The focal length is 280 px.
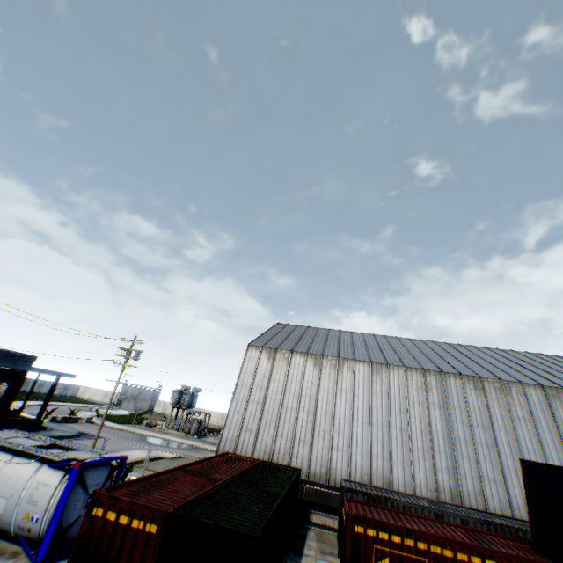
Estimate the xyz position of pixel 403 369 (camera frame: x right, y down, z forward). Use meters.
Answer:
(10.57, 7.59, 24.42)

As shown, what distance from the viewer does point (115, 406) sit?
72.6 metres

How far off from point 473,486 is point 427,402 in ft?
18.4

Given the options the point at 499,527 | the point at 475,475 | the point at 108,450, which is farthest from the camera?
the point at 108,450

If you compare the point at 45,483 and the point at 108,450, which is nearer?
the point at 45,483

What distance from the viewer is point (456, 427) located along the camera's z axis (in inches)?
835

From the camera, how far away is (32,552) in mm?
9891

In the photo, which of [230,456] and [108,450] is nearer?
[230,456]

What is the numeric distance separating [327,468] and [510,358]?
23819 mm

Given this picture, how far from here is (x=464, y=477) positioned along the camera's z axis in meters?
19.3

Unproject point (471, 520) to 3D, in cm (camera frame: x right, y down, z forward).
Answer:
(951, 1198, 1412)

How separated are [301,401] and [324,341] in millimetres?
8811

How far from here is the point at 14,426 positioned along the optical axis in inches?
1075

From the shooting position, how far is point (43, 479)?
1085 cm

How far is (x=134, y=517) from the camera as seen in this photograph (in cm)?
814

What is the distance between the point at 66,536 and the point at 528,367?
1421 inches

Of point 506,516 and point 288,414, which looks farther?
point 288,414

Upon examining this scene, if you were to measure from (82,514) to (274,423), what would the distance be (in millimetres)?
14075

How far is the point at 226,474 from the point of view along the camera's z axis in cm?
1373

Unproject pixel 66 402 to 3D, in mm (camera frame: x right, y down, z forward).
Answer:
(-47491, 26708, 62156)

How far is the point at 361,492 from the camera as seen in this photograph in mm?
15289

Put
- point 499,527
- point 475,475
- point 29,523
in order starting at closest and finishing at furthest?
point 29,523 < point 499,527 < point 475,475

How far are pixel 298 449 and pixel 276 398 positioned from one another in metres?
4.21
